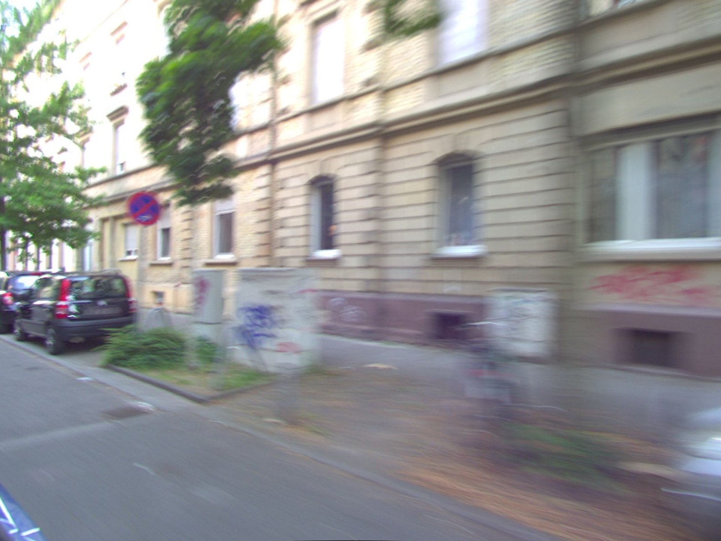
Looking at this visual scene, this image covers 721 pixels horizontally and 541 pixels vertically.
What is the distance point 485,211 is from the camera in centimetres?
851

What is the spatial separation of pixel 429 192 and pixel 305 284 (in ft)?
10.9

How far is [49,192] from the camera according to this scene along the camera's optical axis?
14.0 meters

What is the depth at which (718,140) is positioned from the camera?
20.8 feet

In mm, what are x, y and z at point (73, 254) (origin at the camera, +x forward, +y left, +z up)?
(21330, 13846, 720)

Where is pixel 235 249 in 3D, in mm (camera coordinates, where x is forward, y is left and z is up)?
(12439, 3493, 561)

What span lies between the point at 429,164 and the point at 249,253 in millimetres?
5681

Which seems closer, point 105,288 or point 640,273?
point 640,273

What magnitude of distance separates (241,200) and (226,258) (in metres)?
1.62

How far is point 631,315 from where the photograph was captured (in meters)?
6.39

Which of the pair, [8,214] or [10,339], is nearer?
[10,339]

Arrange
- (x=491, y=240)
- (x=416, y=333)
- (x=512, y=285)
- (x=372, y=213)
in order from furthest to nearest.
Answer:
(x=372, y=213) > (x=416, y=333) > (x=491, y=240) > (x=512, y=285)

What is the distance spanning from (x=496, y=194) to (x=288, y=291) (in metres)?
3.91

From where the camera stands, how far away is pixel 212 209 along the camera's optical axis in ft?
44.0

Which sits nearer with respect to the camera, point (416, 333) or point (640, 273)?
point (640, 273)

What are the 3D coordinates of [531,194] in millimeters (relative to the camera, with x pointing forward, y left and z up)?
(7376, -2782, 1204)

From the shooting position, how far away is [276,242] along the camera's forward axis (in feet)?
37.7

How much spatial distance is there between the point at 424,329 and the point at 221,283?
12.7ft

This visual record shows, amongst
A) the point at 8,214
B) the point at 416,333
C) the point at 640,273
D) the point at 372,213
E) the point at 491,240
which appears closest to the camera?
the point at 640,273

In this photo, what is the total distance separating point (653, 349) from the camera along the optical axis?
6.35m

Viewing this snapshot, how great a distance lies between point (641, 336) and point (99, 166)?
64.3 feet

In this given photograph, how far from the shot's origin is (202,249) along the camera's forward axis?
13.6 metres

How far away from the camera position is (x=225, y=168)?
797 cm
